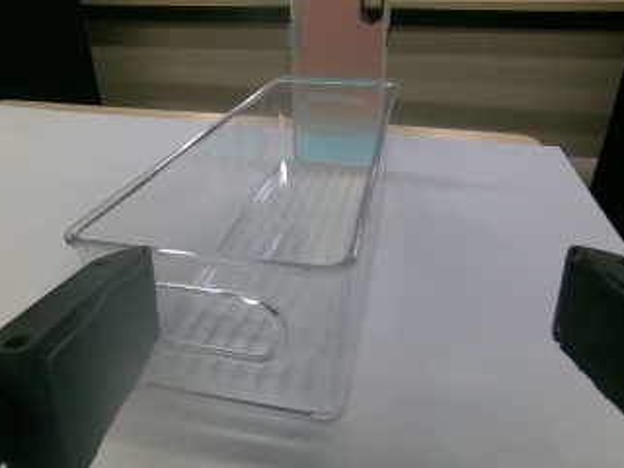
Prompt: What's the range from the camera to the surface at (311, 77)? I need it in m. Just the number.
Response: 0.338

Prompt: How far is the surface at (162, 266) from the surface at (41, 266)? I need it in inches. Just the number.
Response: 6.4

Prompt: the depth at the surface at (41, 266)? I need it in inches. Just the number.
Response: 10.1

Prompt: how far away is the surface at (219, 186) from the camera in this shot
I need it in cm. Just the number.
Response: 25.7

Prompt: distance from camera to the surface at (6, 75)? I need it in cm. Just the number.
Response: 105.2

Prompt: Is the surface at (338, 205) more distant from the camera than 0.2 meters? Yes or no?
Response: yes

